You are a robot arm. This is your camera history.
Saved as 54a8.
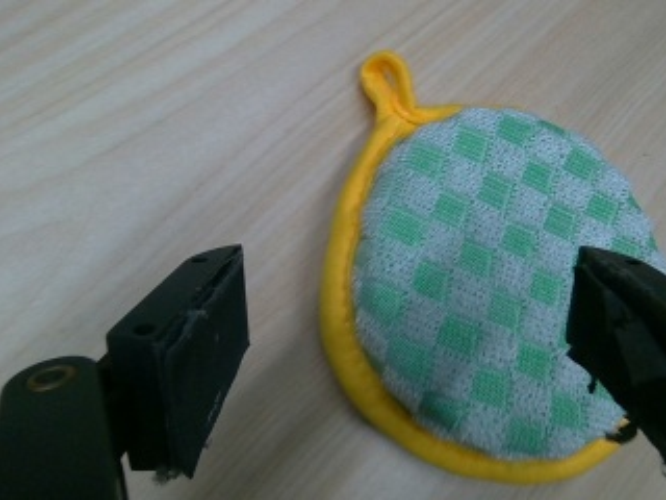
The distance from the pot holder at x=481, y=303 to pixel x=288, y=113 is 3.5 in.
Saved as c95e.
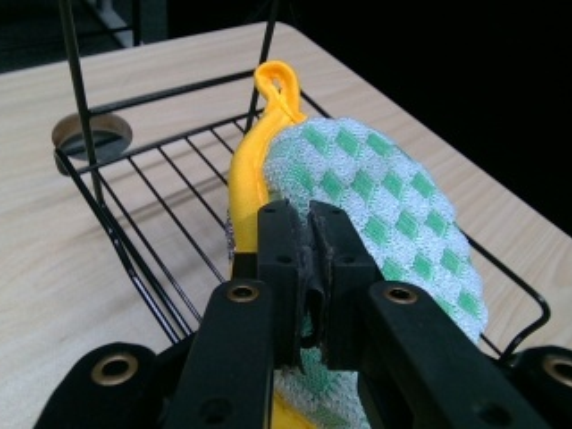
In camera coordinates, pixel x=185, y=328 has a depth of 7.3 in.
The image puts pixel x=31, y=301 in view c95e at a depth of 6.9 in.
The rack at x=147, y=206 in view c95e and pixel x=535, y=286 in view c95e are 10.0 in apart.
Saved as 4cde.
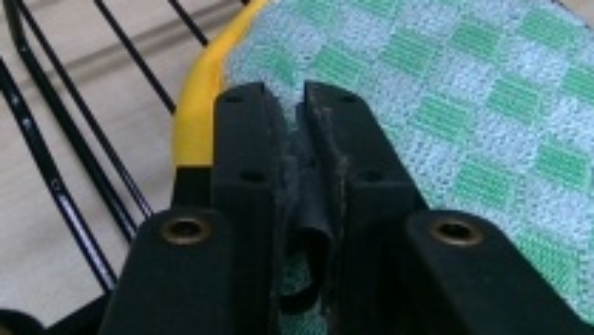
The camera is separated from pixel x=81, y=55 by 7.3 in.
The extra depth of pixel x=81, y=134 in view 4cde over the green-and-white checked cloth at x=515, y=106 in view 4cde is 2.5 in.
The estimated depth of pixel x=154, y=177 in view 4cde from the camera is 6.7 in.
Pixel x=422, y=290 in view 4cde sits 2.7 in from the camera.
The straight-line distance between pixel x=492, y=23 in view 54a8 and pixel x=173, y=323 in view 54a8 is 6.9 in.
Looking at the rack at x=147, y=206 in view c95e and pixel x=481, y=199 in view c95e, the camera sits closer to the rack at x=147, y=206 in view c95e.
